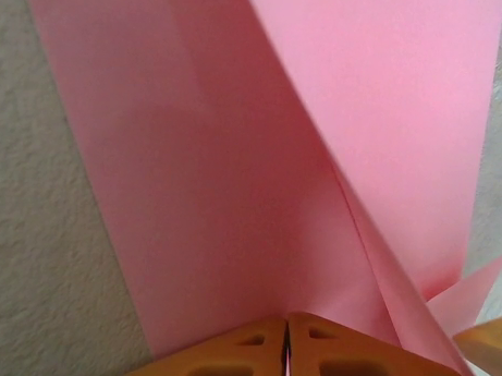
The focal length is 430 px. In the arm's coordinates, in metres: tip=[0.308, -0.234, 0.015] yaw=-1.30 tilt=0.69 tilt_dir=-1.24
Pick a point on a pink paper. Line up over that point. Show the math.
Pink paper: pixel (262, 136)
Where the gripper would land: (283, 332)
Offset right in the picture ~ -0.006 m
Offset up in the picture ~ 0.047 m
Picture right, in the arm's axes = (cos(yaw), sin(yaw)) = (cos(-1.30), sin(-1.30)) = (0.267, -0.964)
Picture up, in the arm's axes = (-sin(yaw), cos(yaw)) = (0.964, 0.267)
Move = offset right * picture right + offset up * picture up = -0.006 * (0.267, -0.964) + 0.047 * (0.964, 0.267) = (0.044, 0.018) m
New position = tip + move = (0.308, -0.234) + (0.044, 0.018) = (0.352, -0.216) m
Distance to move = sqrt(0.044**2 + 0.018**2) = 0.048 m
Already lined up (within 0.02 m)? 0.048 >= 0.02, so no
